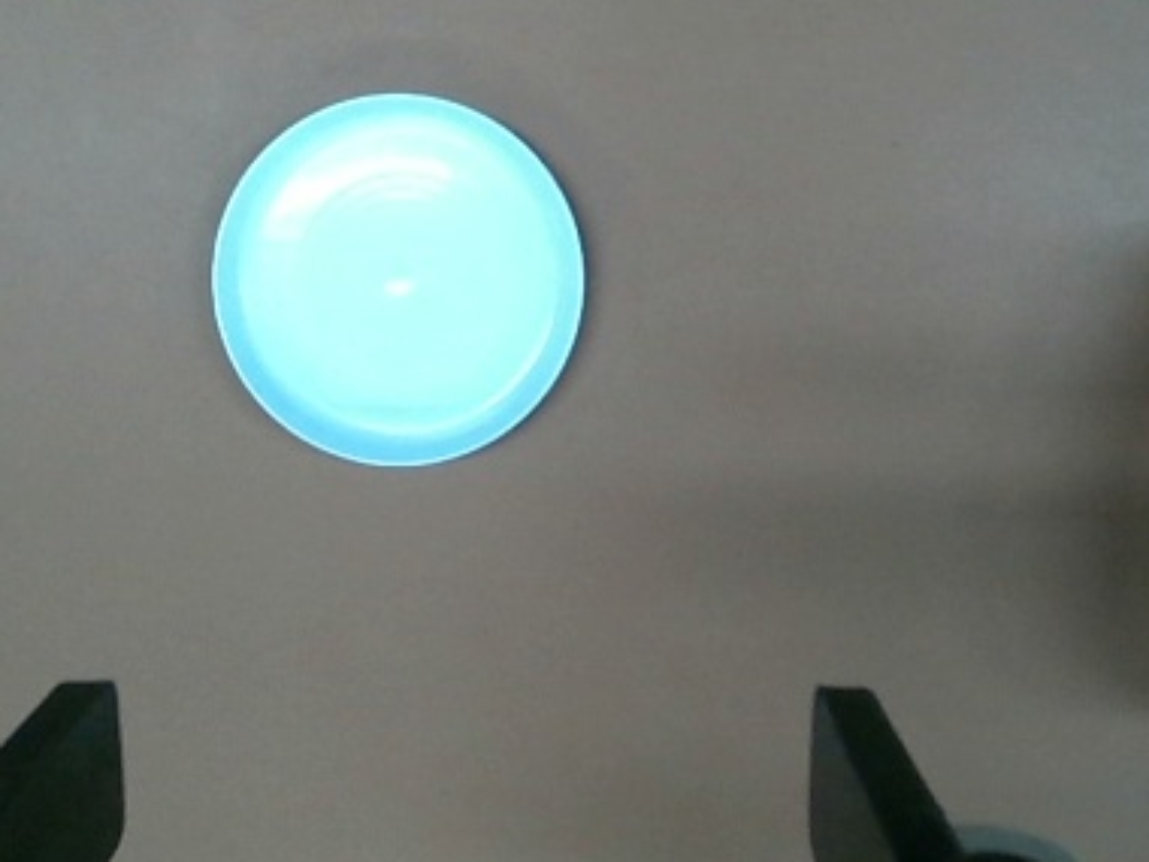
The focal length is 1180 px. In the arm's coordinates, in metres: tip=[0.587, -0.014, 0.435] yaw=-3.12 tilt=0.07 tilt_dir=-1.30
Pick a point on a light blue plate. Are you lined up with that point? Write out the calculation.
Light blue plate: pixel (397, 252)
Spot straight below the gripper: (535, 410)
Gap right in the image ≈ -0.068 m
Gap up in the image ≈ 0.083 m
Image right, in the arm's axes = (cos(yaw), sin(yaw)) = (cos(-3.12), sin(-3.12)) = (-1.000, -0.022)
Image up, in the arm's axes = (-sin(yaw), cos(yaw)) = (0.022, -1.000)
Move = gap right · image right + gap up · image up = -0.068 · (-1.000, -0.022) + 0.083 · (0.022, -1.000) = (0.070, -0.082) m
Target = tip + move = (0.587, -0.014) + (0.070, -0.082) = (0.657, -0.096) m
Length of the move = √(0.070² + (-0.082)²) = 0.108 m
Lined up (within 0.02 m)? 0.108 ≥ 0.02, so no
